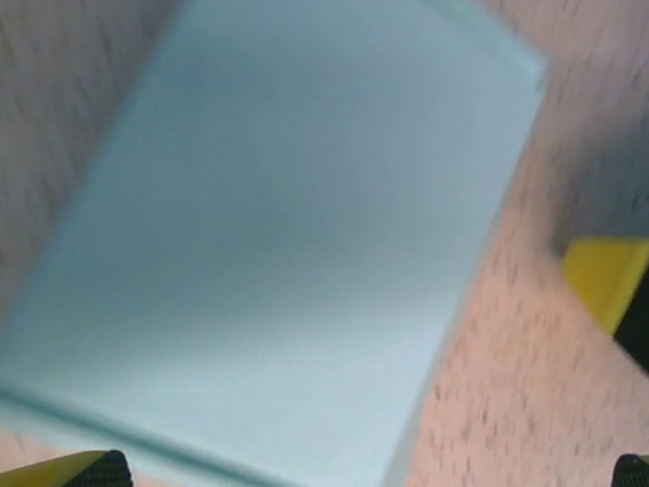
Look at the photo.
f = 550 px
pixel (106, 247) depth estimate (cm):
13.4
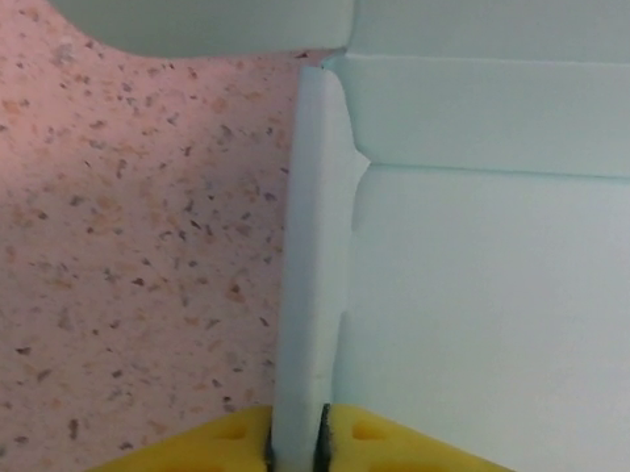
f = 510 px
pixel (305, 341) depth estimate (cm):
7.8
